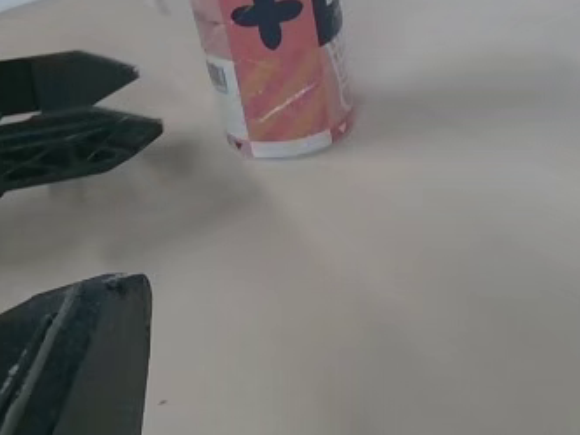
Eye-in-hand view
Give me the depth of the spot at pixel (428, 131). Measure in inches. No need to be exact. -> I'd say 13in.
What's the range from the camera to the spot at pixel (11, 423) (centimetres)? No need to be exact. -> 6cm.
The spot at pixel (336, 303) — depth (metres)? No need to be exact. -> 0.24m from the camera.
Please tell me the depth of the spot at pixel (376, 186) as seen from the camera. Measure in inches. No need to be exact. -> It's about 11in away.
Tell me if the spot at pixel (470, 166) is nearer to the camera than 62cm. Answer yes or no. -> yes
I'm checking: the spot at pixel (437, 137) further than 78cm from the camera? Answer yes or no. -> no
